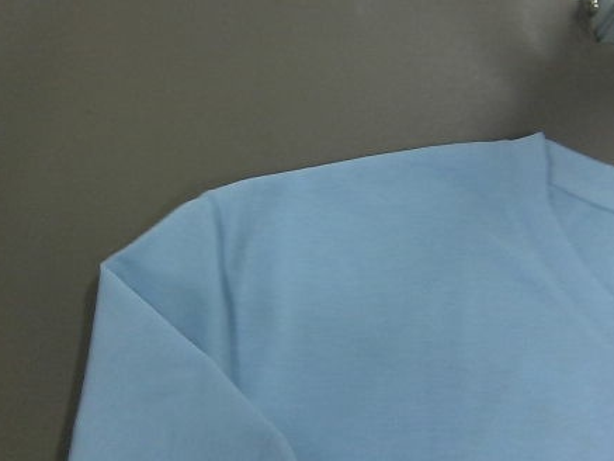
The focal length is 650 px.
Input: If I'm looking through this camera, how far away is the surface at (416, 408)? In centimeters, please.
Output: 26.4 cm.
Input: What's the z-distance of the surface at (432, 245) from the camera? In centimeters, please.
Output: 29.4 cm.
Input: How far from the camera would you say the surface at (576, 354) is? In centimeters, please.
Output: 28.3 cm.
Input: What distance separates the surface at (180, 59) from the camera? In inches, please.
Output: 12.4 in.
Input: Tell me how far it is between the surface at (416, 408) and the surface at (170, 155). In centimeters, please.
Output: 15.2 cm.
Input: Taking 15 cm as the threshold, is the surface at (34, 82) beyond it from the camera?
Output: Yes.
